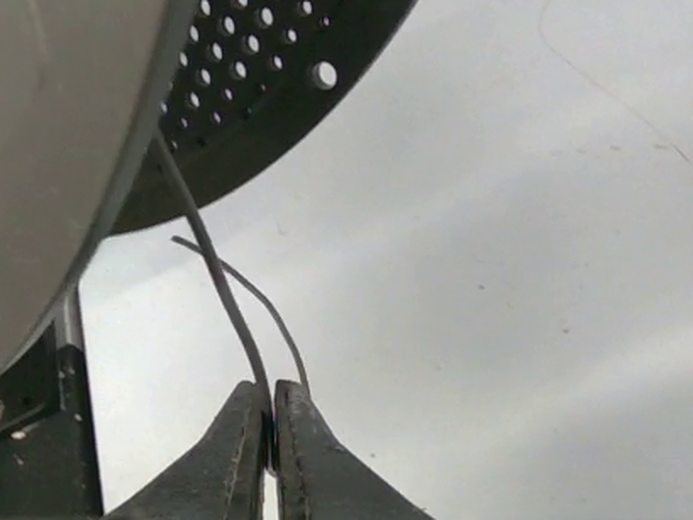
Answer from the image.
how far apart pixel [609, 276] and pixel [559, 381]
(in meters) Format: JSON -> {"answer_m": 0.053}
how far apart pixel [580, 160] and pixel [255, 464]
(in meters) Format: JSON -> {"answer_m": 0.300}
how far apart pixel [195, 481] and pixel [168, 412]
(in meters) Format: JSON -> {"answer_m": 0.275}
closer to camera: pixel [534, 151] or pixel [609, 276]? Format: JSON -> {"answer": "pixel [609, 276]"}
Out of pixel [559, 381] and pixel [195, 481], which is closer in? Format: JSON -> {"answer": "pixel [195, 481]"}
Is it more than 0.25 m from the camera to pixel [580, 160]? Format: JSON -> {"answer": true}
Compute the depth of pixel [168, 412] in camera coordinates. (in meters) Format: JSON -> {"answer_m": 0.351}
